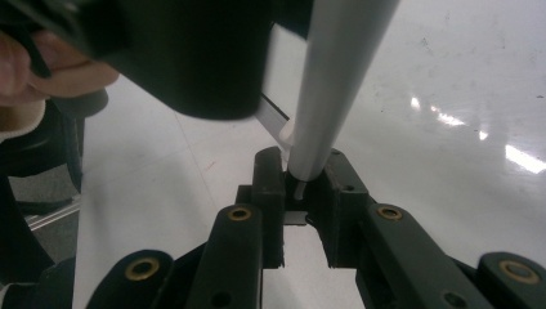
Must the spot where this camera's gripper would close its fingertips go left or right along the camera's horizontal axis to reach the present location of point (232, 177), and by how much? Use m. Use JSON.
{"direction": "left", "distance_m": 0.043}

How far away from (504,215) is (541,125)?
4.1cm

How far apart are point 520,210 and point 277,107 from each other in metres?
0.177

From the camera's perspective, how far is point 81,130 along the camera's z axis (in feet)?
1.125

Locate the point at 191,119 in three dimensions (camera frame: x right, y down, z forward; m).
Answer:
(-0.091, -0.039, 0.315)

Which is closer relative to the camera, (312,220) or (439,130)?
(312,220)

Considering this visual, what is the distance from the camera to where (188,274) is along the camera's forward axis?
0.065 m

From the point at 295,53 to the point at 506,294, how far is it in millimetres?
231

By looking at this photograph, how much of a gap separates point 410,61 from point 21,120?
235 millimetres

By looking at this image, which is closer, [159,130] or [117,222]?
[117,222]

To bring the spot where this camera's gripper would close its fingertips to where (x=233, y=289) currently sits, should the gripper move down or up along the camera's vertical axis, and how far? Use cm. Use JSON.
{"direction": "down", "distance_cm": 1.7}

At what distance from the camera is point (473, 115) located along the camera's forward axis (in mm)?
137

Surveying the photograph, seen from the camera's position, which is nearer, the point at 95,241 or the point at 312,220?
the point at 312,220

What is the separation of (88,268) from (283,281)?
0.144 meters

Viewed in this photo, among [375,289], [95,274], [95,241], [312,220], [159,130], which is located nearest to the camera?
[375,289]

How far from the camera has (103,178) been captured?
26.9 centimetres

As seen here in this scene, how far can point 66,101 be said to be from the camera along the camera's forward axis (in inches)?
5.22

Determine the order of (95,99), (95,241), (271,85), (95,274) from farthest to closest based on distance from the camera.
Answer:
(271,85), (95,241), (95,274), (95,99)

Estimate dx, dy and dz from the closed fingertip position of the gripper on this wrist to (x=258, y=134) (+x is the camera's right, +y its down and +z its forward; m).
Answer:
(-0.023, -0.026, 0.163)

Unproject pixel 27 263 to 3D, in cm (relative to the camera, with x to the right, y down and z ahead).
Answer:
(-33.5, 14.9, 38.0)

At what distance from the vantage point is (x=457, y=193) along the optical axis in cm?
13.3

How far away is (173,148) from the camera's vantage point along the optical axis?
28.3 cm

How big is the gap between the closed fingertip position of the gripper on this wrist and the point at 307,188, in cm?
2.1

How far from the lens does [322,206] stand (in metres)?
0.086

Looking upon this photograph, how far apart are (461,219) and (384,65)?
103 millimetres

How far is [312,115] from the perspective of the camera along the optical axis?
63 millimetres

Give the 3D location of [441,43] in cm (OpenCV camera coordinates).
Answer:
(9.6, -6.3, 15.8)
